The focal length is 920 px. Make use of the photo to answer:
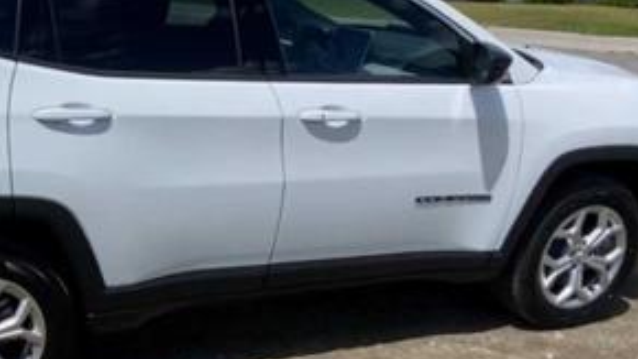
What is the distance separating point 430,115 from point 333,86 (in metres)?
0.46

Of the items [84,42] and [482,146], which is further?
[482,146]

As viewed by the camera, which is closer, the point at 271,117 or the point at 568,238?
the point at 271,117

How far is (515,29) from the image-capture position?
18918 mm

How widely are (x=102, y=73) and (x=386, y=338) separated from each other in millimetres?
1951

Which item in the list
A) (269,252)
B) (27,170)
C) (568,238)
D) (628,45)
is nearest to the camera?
(27,170)

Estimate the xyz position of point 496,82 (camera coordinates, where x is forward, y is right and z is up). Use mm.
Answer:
(4177, 761, 423)

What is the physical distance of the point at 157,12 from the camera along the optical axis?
348 cm

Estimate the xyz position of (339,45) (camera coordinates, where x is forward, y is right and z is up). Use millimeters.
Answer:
(4051, 84, 582)

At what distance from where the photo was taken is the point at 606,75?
4.69 meters

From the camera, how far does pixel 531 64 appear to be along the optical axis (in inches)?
175

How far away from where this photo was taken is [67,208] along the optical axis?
10.6 feet

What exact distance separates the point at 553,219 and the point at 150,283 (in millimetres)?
1966

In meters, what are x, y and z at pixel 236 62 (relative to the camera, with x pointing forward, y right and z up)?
(3.61, -0.33, 0.46)

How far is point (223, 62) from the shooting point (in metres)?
3.58

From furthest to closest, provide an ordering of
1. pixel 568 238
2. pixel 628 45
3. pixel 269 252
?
pixel 628 45
pixel 568 238
pixel 269 252

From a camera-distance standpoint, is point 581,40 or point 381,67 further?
point 581,40

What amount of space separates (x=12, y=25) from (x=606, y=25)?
1771cm

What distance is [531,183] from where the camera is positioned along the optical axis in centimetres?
431

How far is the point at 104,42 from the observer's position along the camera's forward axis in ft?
10.9

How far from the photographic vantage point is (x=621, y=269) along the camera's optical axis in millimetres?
4796

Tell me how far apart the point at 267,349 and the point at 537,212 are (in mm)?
1403

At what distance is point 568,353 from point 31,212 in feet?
8.49
